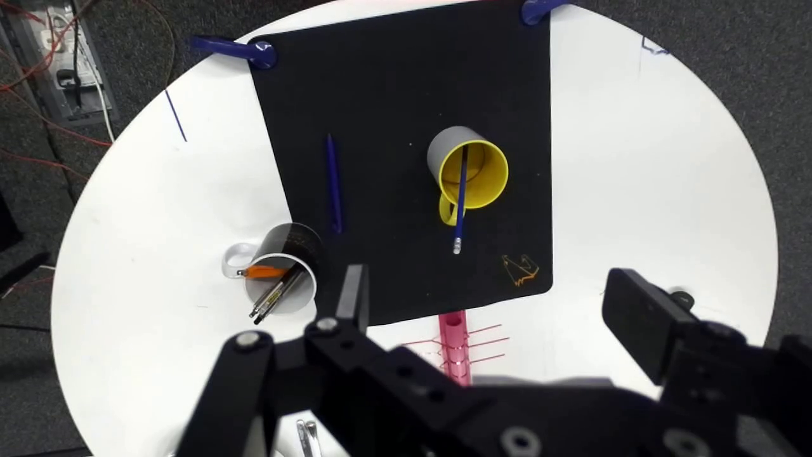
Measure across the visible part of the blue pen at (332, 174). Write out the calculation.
True span ≈ 13.7 cm
Endpoints: (330, 134), (337, 233)
Span in the image = √((337 − 330)² + (233 − 134)²) = 99 px
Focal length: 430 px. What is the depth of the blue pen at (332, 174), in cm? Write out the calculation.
Distance = focal length × true span / span in the image = 430 × 13.7 / 99 = 59.5 cm
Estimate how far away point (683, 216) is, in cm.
65.9
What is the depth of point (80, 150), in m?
1.321
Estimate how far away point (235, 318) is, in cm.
65.8
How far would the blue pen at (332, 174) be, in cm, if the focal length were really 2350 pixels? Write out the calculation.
Distance = focal length × true span / span in the image = 2350 × 13.7 / 99 = 325.2 cm
